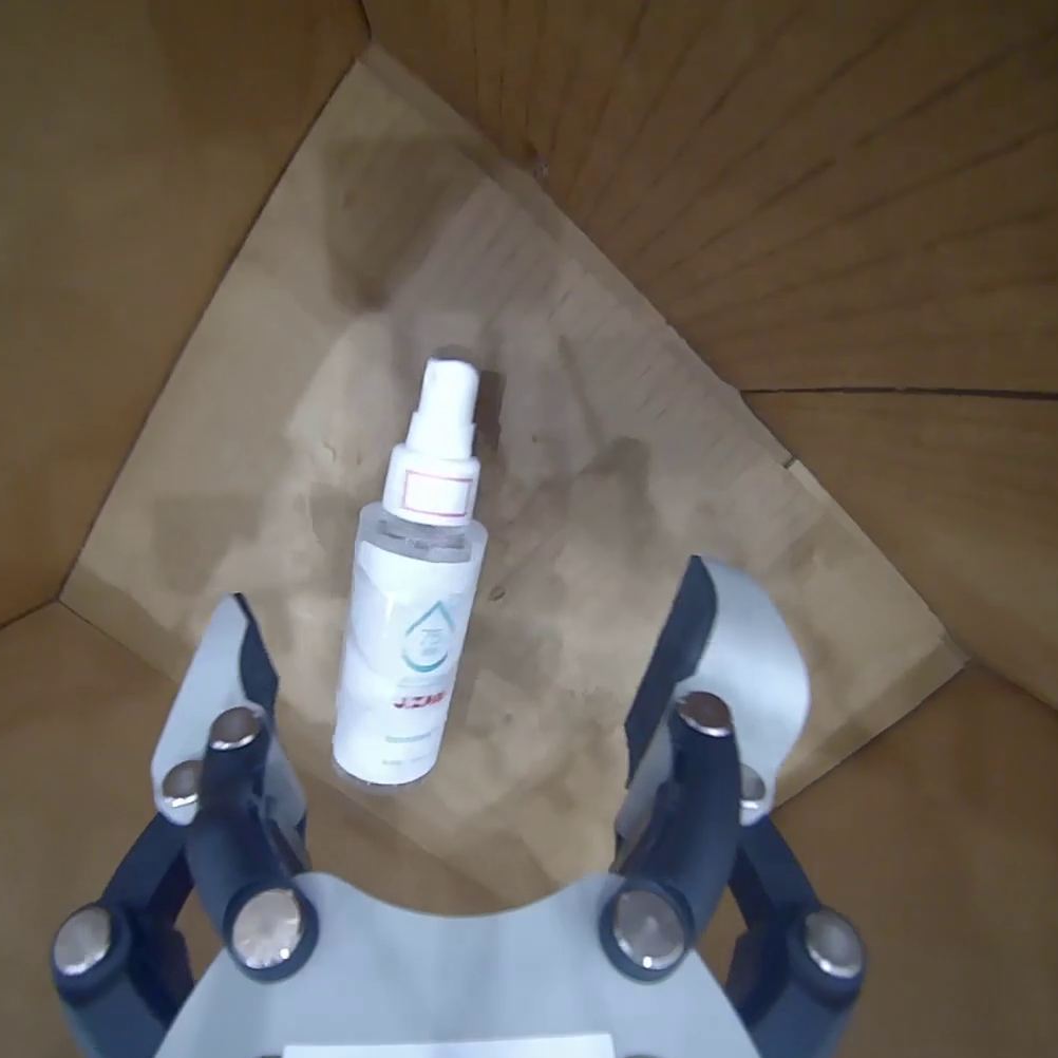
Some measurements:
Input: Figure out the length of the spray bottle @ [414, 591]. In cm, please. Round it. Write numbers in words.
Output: Twelve centimetres.
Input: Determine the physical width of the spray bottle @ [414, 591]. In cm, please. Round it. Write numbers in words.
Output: Three centimetres.
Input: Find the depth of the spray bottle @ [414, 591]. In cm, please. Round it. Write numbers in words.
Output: Thirteen centimetres.
